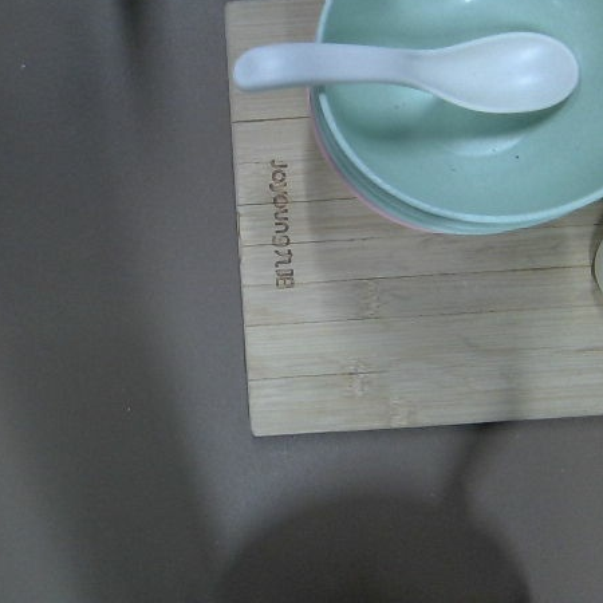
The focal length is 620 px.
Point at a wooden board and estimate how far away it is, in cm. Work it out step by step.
Location: (394, 327)
Edge pixels: (241, 261), (599, 240)
Apparent size = sqrt((599 - 241)^2 + (261 - 240)^2) = 359 px
True size ≈ 19.8 cm
Depth = focal length * true size / apparent size = 620 * 19.8 / 359 = 34.2 cm
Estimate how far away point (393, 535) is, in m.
0.37
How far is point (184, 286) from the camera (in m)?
0.36
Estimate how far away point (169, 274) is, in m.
0.36
